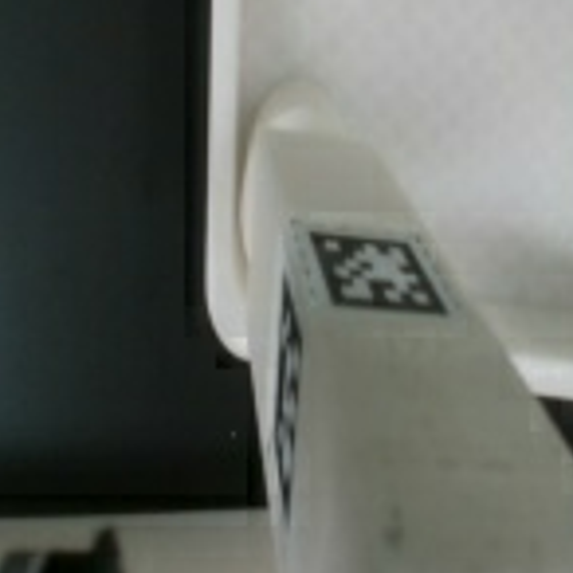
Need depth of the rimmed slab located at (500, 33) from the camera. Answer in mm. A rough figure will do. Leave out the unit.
185
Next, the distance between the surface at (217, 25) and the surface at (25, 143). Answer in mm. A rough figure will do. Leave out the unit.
66
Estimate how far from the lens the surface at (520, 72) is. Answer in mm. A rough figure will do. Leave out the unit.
188
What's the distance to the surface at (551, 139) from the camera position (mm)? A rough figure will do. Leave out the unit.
192
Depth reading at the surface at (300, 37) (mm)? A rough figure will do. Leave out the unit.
185
